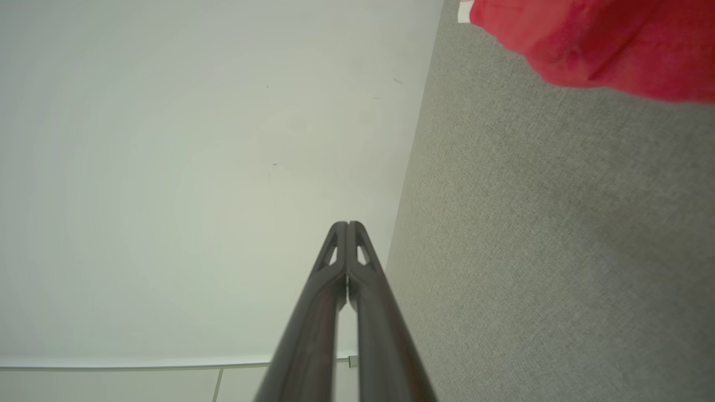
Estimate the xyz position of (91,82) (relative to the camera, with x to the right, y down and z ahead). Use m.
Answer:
(-0.467, -0.206, 0.463)

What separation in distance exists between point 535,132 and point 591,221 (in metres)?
0.06

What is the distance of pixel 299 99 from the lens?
1.696 feet

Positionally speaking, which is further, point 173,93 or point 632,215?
point 173,93

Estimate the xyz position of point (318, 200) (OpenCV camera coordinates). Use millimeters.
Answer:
(-91, 1, 646)

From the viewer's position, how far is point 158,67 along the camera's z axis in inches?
18.37

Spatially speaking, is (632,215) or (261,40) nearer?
(632,215)

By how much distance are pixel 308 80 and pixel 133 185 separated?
0.44 m

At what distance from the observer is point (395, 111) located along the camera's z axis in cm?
53.8

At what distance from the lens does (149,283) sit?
0.73 metres

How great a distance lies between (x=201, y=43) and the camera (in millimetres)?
455

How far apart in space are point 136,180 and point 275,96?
358 mm

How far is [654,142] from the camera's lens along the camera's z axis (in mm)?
99

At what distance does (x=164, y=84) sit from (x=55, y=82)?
188mm

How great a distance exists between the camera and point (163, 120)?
1.690ft

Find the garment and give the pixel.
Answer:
(608, 44)

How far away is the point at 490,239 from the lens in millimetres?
197

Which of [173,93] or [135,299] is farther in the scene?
[135,299]
